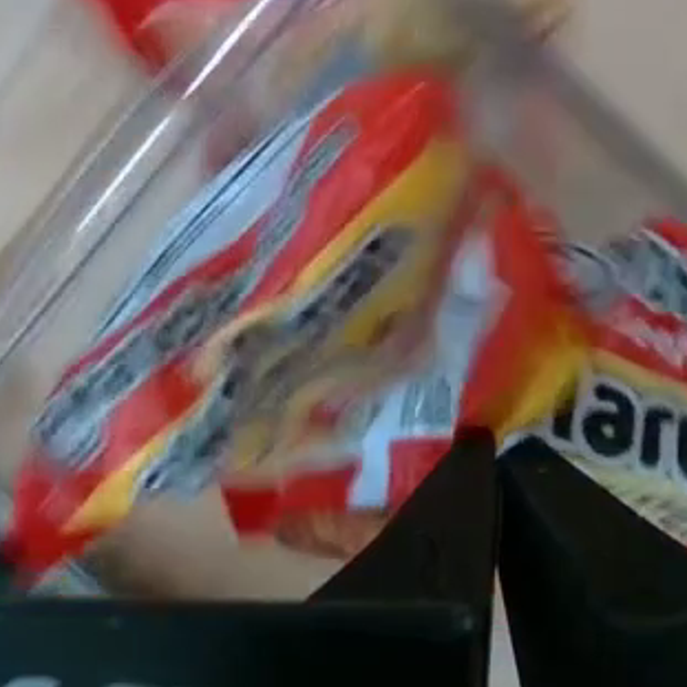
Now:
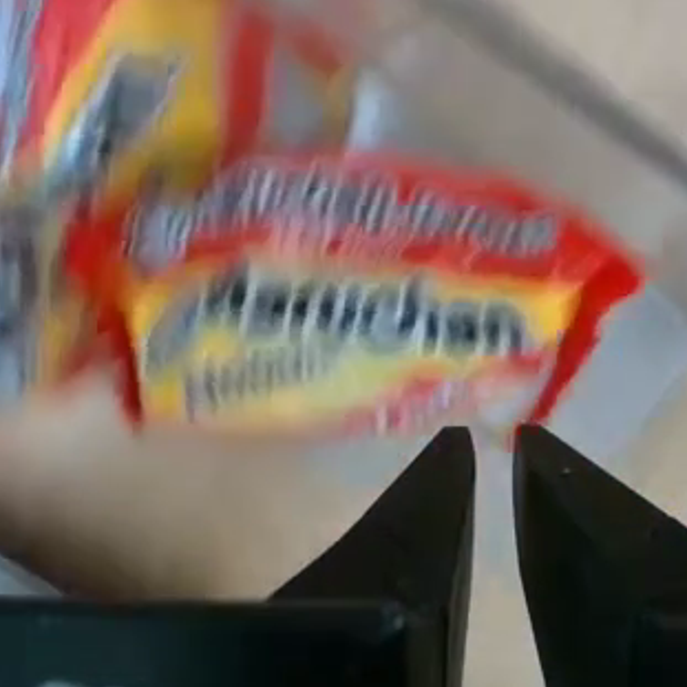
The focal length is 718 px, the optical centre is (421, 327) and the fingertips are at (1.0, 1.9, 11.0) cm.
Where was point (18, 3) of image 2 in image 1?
[298, 162]
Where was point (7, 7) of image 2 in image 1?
[282, 161]
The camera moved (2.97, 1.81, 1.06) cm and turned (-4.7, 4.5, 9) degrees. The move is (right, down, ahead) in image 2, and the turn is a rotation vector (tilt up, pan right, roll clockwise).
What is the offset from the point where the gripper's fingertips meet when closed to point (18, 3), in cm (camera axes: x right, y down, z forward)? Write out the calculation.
Same point in image 1: (298, 162)
Lens distortion: small
Without the rotation = (298, 162) rotated by (4.7, -4.5, -9) degrees = (206, 122)
Shift in x = 206 - 18 = 188 px
Pixels from centre = 206 - 421 = -215 px
Depth = (focal length * move right - pixels from centre * move ahead) / shift = (718 * 2.97 - (-215) * 1.06) / 188 = (2132.46 - (-227.9)) / 188 = 2360.36 / 188 = 12.6 cm
Right of the camera ~ -7.2 cm
Down from the camera ~ -5.8 cm
Offset = (right, down, depth) - fingertips = (-7.2, -5.8, 12.6) - (1.0, 1.9, 11.0) = (-8.2, -7.7, 1.6) cm
Would the fingertips close on that exact spot? no
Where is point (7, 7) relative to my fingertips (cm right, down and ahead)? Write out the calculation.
Same point in image 1: (282, 161)
Lens distortion: small
Without the rotation = (282, 161) rotated by (4.7, -4.5, -9) degrees = (189, 123)
Shift in x = 189 - 7 = 182 px
Pixels from centre = 189 - 421 = -232 px
Depth = (focal length * move right - pixels from centre * move ahead) / shift = (718 * 2.97 - (-232) * 1.06) / 182 = (2132.46 - (-245.92)) / 182 = 2378.38 / 182 = 13.1 cm
Right of the camera ~ -7.7 cm
Down from the camera ~ -5.9 cm
Offset = (right, down, depth) - fingertips = (-7.7, -5.9, 13.1) - (1.0, 1.9, 11.0) = (-8.7, -7.8, 2.1) cm
Would the fingertips close on that exact spot? no
